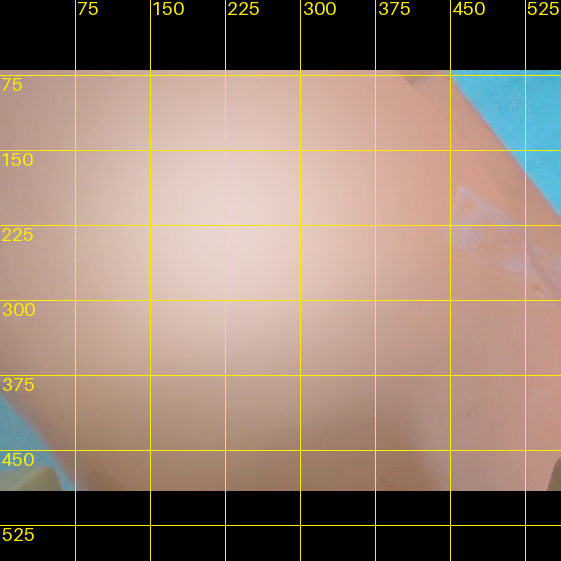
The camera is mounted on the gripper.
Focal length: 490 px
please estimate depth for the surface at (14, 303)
roughly 112 mm
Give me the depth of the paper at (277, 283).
roughly 123 mm
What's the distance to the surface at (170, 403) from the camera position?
roughly 110 mm
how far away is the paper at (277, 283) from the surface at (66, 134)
roughly 65 mm
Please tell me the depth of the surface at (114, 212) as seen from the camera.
roughly 122 mm
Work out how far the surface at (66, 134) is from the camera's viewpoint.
roughly 126 mm
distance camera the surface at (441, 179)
roughly 139 mm
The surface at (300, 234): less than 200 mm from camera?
yes
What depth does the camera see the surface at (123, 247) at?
roughly 119 mm
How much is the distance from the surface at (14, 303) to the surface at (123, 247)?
roughly 27 mm
